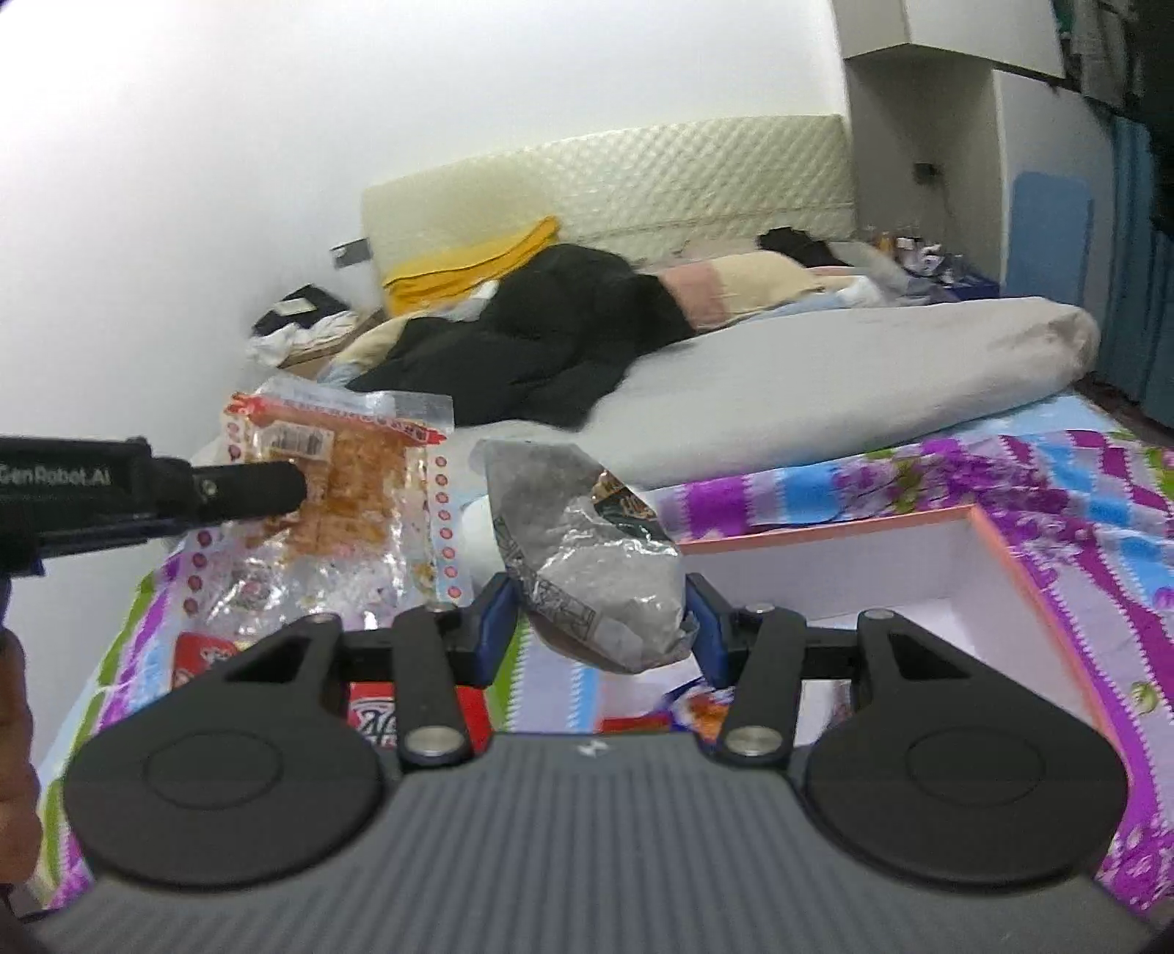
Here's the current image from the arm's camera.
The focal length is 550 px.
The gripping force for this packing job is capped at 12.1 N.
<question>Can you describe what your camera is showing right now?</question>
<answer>My gripper is holding a crumpled silvery packet near an open box on a colourful patterned cloth, with another gripper holding a clear food packet on the left and a messy bed behind.</answer>
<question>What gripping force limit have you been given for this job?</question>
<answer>My gripping force is limited to 12.1 N.</answer>
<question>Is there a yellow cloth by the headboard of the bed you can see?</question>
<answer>Yes, there is.</answer>
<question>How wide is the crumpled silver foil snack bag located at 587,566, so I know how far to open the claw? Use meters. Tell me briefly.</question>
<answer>0.039 m, roughly.</answer>
